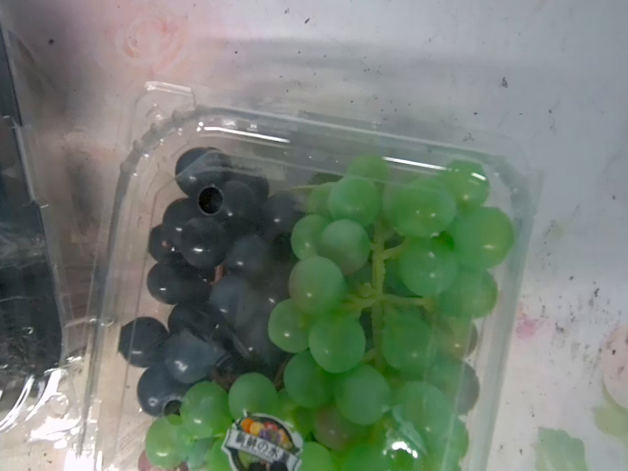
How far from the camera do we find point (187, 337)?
0.13 meters

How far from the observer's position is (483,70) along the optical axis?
0.22 m

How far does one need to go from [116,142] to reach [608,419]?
0.30 metres

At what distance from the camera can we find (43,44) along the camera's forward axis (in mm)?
200

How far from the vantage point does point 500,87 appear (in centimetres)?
21.8

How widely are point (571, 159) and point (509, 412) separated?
12.9cm

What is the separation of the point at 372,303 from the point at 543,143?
0.15 metres

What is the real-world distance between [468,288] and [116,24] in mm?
221

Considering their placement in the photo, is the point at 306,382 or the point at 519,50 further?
the point at 519,50

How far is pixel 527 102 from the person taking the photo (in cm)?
21.9

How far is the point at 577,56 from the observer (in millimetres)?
222

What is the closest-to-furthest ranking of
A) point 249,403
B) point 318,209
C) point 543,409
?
point 249,403, point 318,209, point 543,409

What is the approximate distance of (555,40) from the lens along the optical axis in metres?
0.22

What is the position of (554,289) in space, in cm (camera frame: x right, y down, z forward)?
(12.5, 2.8, 21.4)

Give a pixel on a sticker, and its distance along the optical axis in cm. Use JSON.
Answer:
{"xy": [265, 440], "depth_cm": 10.7}

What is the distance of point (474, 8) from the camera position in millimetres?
220

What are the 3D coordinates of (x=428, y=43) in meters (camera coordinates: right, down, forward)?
(0.059, -0.095, 0.217)

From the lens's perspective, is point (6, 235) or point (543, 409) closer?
point (6, 235)
